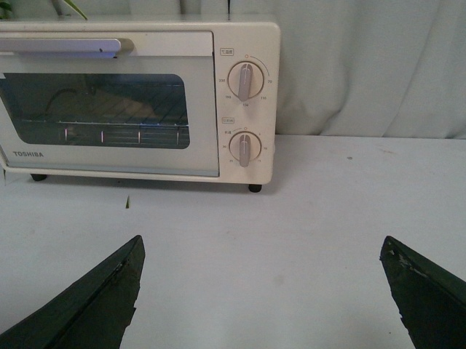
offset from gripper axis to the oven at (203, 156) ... Left by 4.4 cm, down by 8.2 cm.
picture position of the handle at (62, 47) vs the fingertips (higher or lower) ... Higher.
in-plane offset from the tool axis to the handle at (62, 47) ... Left by 17.4 cm, up by 4.0 cm.
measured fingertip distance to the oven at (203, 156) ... 25.4 cm.
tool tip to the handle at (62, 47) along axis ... 22.7 cm.
